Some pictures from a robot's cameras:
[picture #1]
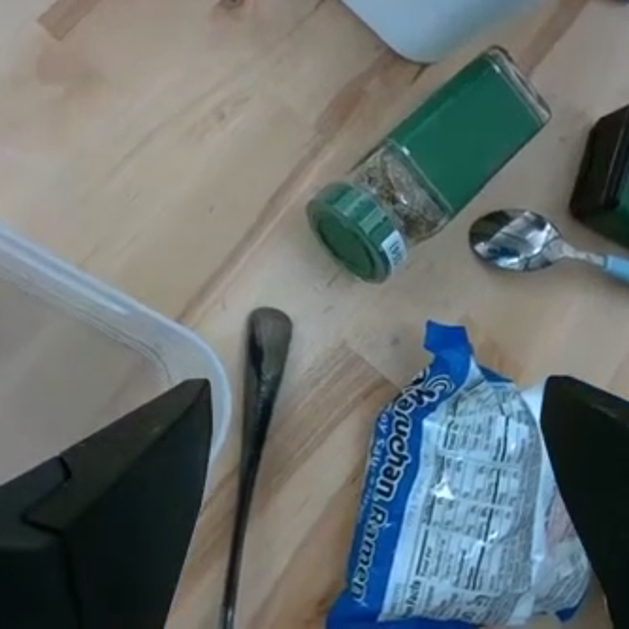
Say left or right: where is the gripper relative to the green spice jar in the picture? Left.
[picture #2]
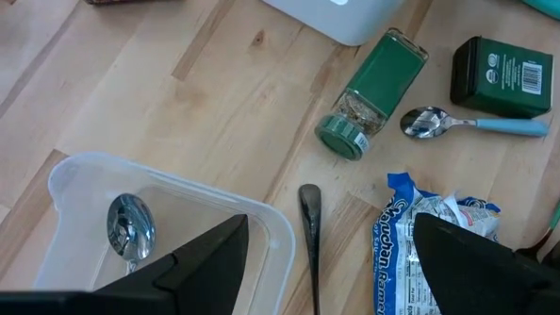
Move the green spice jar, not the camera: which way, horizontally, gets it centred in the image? Left.
